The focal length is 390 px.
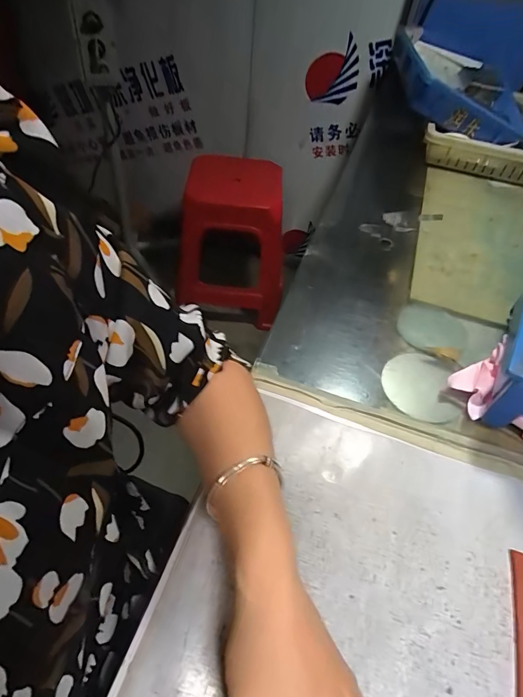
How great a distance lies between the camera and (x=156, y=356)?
10.04 inches

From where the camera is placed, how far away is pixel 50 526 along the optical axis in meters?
0.179

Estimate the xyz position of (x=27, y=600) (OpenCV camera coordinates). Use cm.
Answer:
(-9.8, 10.5, 16.5)

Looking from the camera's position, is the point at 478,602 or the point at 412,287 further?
the point at 412,287

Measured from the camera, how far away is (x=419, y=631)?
0.299 m

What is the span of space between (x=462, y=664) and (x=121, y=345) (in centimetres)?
33.2

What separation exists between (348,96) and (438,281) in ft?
3.581

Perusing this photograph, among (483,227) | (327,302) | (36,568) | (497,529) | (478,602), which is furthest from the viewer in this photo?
(483,227)

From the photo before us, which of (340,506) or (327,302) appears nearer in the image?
(340,506)

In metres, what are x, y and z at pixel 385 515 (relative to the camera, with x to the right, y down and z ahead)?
(0.110, 0.149, 0.351)

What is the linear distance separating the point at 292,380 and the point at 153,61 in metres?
1.620

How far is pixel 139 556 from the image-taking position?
15.53 inches

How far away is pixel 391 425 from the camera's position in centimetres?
41.2

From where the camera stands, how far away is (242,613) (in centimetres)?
21.3

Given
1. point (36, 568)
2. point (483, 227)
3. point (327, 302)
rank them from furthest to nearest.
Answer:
point (483, 227)
point (327, 302)
point (36, 568)

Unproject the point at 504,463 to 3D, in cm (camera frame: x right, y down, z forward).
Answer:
(24.3, 11.5, 39.5)

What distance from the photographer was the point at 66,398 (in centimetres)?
18.4

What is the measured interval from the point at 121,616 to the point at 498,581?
327 mm

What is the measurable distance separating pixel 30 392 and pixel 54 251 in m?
0.062

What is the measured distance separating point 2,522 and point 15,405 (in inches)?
1.87

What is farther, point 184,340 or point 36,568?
point 184,340

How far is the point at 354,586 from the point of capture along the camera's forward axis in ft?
1.031

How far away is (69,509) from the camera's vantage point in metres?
0.190
